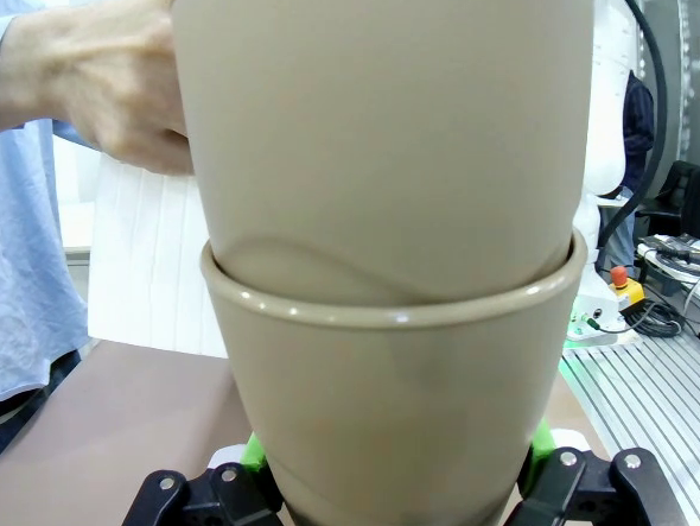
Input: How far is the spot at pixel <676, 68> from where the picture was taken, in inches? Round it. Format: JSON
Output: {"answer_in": 103}
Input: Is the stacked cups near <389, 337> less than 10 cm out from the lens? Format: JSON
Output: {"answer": true}
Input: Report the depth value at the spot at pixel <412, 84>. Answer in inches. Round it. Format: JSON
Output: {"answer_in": 2}
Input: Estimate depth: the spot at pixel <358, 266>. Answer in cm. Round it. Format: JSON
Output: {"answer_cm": 6}
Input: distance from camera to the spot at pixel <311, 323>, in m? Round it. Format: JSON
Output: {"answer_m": 0.06}
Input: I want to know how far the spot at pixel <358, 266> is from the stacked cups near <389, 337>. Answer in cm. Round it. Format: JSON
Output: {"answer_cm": 1}
